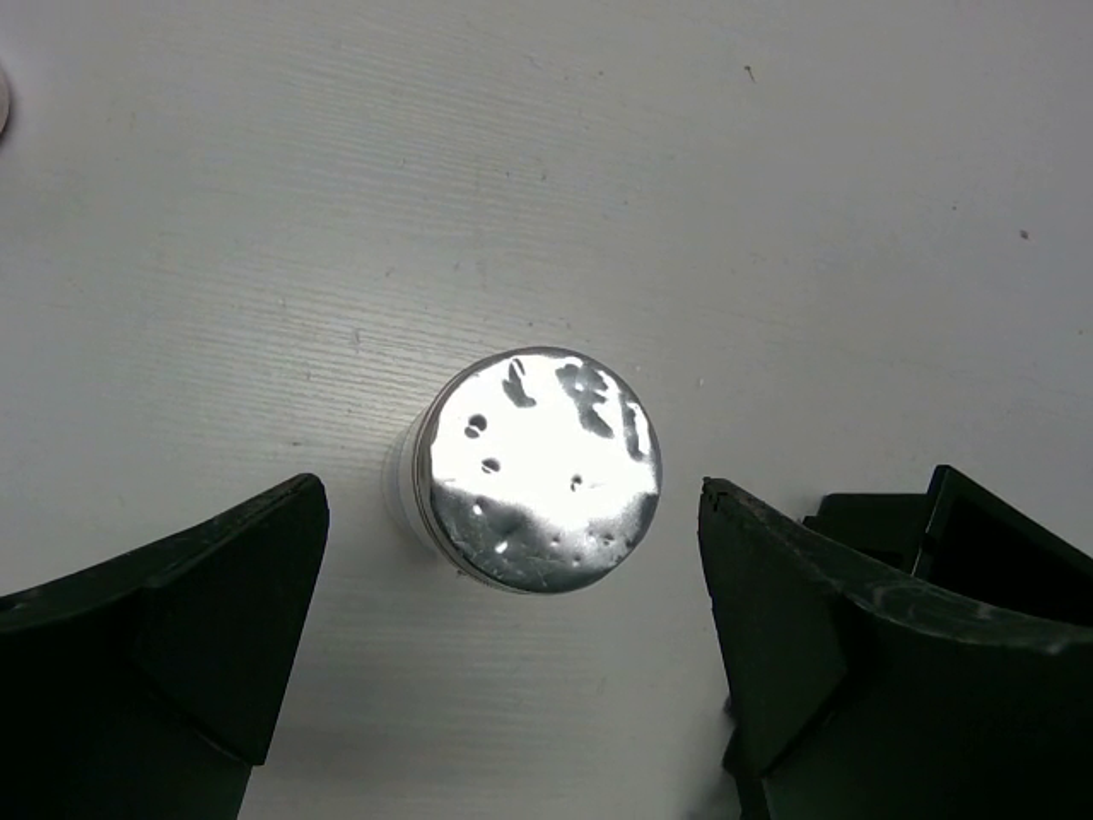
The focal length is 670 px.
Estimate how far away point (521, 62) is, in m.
0.325
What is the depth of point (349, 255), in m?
0.292
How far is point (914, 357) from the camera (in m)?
0.375
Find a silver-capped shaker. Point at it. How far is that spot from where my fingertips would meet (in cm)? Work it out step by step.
Where the fingertips would meet: at (509, 492), depth ≈ 14.9 cm
Silver-capped shaker: at (543, 470), depth ≈ 15.0 cm
Forward = object depth - fingertip depth = 15.0 - 14.9 = 0.1 cm
Right of the fingertips ≈ 0.8 cm
Down from the fingertips ≈ -0.5 cm
Total distance = sqrt(forward^2 + right^2 + down^2) = sqrt(0.1^2 + 0.8^2 + (-0.5)^2) = 0.9 cm
